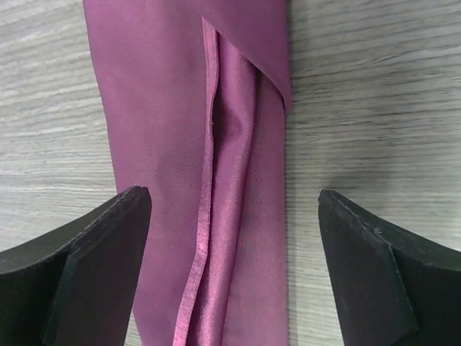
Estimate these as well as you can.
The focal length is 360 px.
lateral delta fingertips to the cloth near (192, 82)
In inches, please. 0.6 inches to the left
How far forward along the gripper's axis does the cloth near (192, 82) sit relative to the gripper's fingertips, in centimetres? 3.5 centimetres
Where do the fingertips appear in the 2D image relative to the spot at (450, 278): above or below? above
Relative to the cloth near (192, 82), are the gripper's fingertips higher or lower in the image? lower
